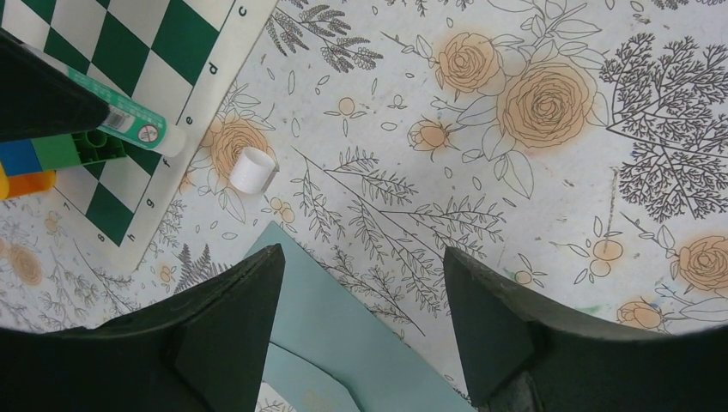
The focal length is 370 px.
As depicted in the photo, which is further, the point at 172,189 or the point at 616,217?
the point at 172,189

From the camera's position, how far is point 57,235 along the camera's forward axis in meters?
0.30

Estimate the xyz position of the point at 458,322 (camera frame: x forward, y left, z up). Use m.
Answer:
(0.126, -0.032, -0.038)

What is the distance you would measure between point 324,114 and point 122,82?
0.470 ft

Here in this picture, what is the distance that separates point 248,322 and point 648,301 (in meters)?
0.19

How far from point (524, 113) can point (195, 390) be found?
6.70 inches

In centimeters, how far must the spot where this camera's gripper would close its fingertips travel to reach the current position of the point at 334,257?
8.2

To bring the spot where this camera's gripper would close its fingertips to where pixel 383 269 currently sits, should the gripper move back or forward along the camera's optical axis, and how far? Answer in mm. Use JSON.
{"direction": "forward", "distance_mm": 72}

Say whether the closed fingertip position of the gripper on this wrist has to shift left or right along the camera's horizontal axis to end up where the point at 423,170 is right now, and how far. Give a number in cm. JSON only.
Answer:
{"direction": "right", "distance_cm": 3.3}

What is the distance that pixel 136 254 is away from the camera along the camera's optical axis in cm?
28.0

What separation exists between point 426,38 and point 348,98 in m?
0.05

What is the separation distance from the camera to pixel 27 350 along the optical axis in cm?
4.2

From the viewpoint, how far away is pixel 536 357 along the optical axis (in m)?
0.07

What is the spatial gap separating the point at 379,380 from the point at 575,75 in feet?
0.69

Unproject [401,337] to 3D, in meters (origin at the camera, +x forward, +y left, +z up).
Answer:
(0.231, -0.022, -0.080)

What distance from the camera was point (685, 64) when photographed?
15.1 cm

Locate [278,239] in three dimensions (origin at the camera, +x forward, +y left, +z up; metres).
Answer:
(0.237, 0.056, -0.019)

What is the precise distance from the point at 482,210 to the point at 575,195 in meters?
0.04

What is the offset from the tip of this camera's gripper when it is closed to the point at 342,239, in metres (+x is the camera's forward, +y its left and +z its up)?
(0.074, 0.012, 0.001)

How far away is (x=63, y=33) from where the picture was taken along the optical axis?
24.2cm

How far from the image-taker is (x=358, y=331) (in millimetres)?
239

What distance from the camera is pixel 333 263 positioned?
0.756 ft

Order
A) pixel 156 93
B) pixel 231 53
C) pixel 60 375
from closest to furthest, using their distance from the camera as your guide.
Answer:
1. pixel 60 375
2. pixel 231 53
3. pixel 156 93

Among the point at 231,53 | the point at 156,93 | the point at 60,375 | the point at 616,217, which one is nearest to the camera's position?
the point at 60,375

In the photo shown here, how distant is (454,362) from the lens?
0.23m

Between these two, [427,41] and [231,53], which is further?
[231,53]

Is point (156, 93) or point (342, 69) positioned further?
point (156, 93)
